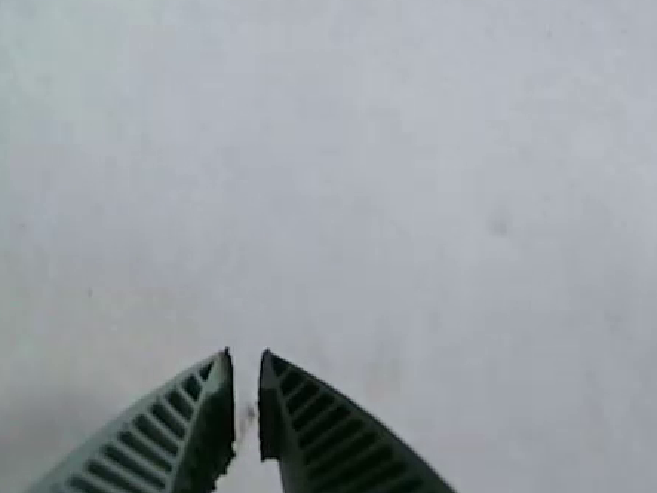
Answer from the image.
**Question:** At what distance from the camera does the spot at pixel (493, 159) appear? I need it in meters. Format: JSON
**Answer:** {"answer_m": 0.213}

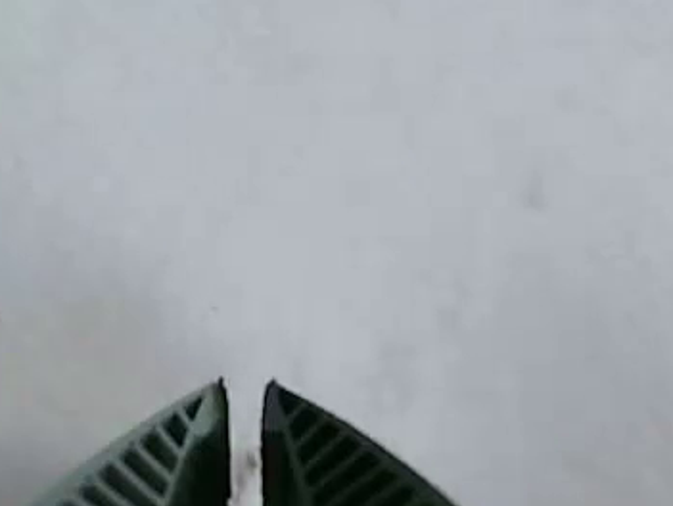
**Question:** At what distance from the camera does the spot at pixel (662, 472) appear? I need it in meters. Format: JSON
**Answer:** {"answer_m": 0.184}

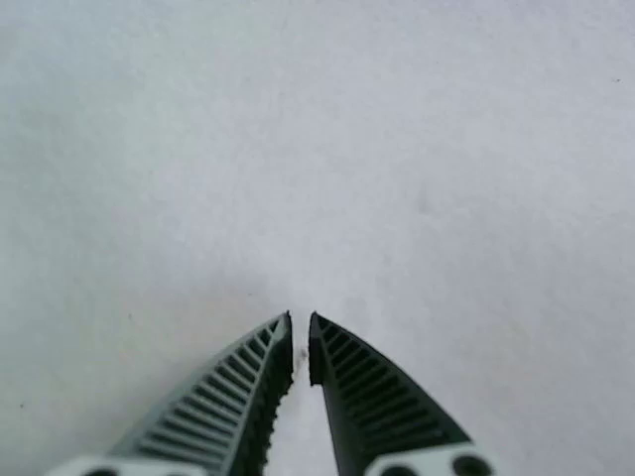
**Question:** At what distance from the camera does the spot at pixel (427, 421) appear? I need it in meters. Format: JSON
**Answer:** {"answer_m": 0.085}

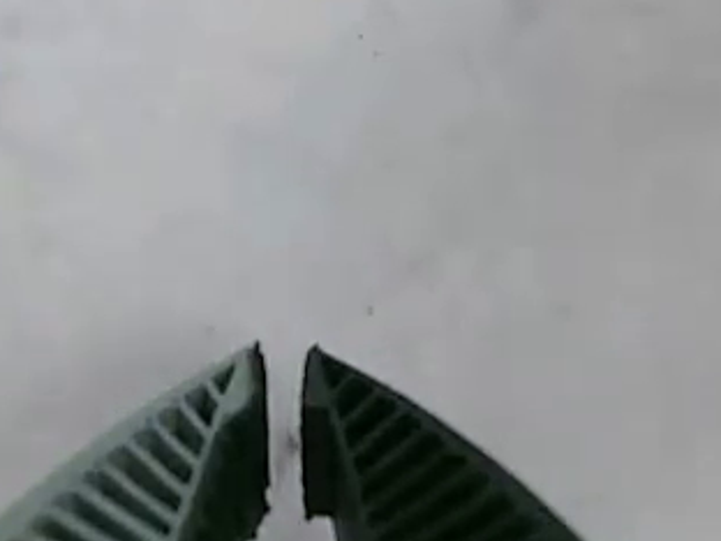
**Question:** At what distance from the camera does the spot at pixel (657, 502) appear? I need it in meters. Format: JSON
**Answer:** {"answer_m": 0.144}

